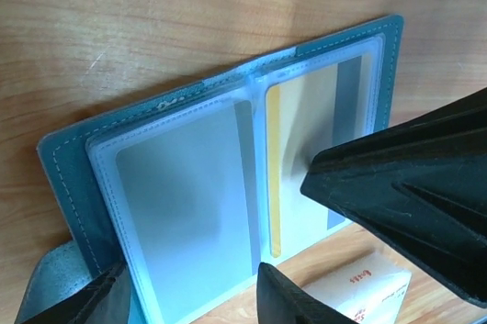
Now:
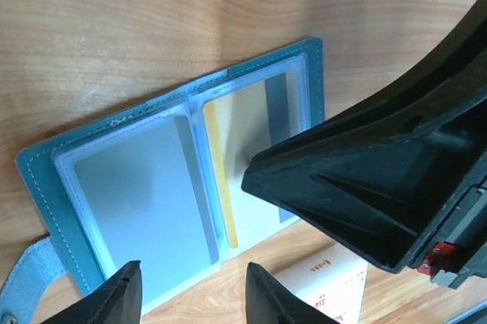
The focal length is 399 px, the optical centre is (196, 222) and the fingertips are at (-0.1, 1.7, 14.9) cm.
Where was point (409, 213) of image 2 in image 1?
out of view
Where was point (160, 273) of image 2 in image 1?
[195, 286]
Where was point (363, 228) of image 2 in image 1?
[445, 249]
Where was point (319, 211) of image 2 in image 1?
[394, 226]
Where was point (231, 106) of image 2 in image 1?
[299, 94]
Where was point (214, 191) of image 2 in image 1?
[264, 192]
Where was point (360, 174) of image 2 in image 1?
[458, 188]
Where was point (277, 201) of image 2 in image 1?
[344, 210]
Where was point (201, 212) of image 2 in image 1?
[250, 217]
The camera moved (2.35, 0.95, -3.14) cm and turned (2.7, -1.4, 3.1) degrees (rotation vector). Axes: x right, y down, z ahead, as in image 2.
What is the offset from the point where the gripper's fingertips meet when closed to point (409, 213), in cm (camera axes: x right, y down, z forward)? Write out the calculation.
Same point in image 1: out of view, so can't triangulate
Depth: about 15.8 cm
Right of the camera = (x - centre x) * depth / focal length = (409 - 196) * 15.8 / 399 = 8.4 cm
Down from the camera = (y - centre y) * depth / focal length = (213 - 222) * 15.8 / 399 = -0.4 cm
Offset = (right, down, depth) - fingertips = (8.4, -0.4, 15.8) - (-0.1, 1.7, 14.9) = (8.5, -2.1, 0.9) cm
If I closed now, would that point be between the fingertips? no
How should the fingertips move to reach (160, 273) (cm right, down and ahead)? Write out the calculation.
Same point in image 1: (195, 286)
Lens distortion: small
Corrected for the turn = (195, 286) rotated by (-2.7, 1.4, -3.1) degrees = (209, 305)
Disparity in x = 209 - 160 = 49 px
Pixels from centre = 209 - 196 = 13 px
Depth = (focal length * move right - pixels from centre * move ahead) / disparity = (399 * 2.35 - 13 * (-3.14)) / 49 = (937.65 - (-40.82)) / 49 = 978.47 / 49 = 20.0 cm
Right of the camera = (x - centre x) * depth / focal length = (160 - 196) * 20.0 / 399 = -1.8 cm
Down from the camera = (y - centre y) * depth / focal length = (273 - 222) * 20.0 / 399 = 2.6 cm
Offset = (right, down, depth) - fingertips = (-1.8, 2.6, 20.0) - (-0.1, 1.7, 14.9) = (-1.7, 0.9, 5.1) cm
If I closed now, would that point be between the fingertips? no
